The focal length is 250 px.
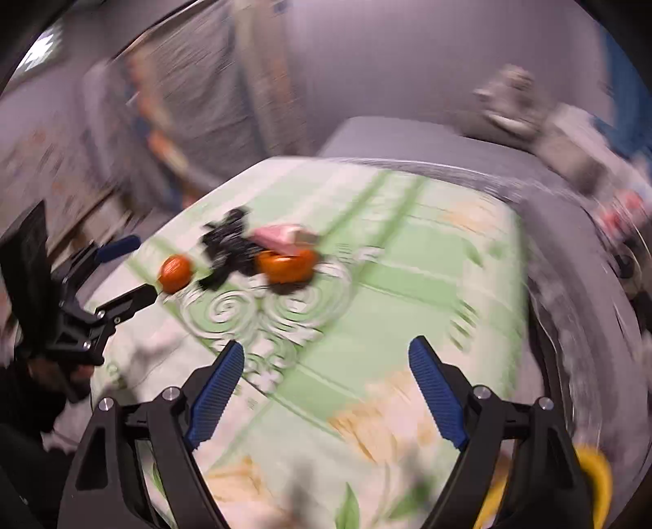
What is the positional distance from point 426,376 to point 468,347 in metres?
0.175

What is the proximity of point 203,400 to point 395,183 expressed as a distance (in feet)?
1.690

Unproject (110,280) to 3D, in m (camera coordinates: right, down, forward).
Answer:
(-0.470, 0.009, 0.396)

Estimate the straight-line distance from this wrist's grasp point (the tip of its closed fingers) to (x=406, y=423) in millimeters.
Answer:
130

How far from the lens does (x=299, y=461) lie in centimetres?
17.3

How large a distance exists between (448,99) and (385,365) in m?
1.922

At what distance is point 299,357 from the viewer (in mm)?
252

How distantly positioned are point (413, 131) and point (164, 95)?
167.7cm

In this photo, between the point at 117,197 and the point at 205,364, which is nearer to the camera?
the point at 205,364

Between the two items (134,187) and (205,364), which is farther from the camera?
(134,187)

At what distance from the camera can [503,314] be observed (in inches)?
9.82

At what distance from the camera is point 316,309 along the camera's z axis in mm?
298

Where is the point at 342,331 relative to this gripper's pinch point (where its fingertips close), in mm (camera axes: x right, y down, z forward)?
(17, 24, 140)

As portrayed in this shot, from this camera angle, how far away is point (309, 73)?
139.0 centimetres

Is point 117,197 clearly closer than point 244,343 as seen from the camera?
No

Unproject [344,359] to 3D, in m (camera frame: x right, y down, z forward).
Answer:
(0.019, 0.084, 0.243)

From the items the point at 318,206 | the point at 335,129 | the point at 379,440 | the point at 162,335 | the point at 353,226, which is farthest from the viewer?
the point at 335,129

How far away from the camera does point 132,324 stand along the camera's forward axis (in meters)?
0.304

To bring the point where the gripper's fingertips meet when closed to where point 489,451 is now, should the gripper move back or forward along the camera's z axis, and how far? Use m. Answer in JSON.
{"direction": "back", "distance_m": 0.083}

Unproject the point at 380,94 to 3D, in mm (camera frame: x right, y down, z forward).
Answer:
(396, -1320, 1432)

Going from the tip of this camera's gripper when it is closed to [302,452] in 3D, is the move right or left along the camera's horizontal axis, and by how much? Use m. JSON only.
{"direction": "left", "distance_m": 0.022}

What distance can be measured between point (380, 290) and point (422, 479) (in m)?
0.219

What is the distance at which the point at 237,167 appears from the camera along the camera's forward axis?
1.474 m

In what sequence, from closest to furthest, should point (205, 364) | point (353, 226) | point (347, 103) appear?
point (205, 364) → point (353, 226) → point (347, 103)

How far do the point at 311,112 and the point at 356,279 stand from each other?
6.027 feet

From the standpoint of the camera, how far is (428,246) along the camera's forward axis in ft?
1.122

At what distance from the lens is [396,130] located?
1258 mm
